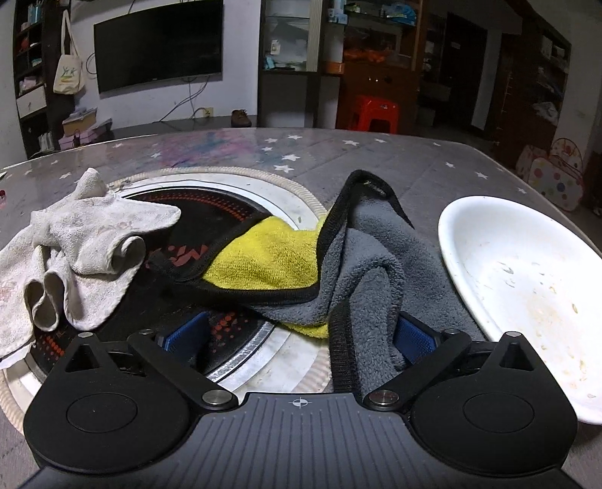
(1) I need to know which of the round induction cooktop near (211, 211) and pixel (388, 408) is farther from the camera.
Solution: the round induction cooktop near (211, 211)
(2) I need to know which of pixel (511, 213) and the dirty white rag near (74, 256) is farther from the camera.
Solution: pixel (511, 213)
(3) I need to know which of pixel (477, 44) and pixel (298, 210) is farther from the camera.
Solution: pixel (477, 44)
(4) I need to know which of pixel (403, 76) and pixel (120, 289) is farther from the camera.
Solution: pixel (403, 76)
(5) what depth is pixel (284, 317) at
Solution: 14.9 centimeters
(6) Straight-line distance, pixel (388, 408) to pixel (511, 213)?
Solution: 26.2 centimeters
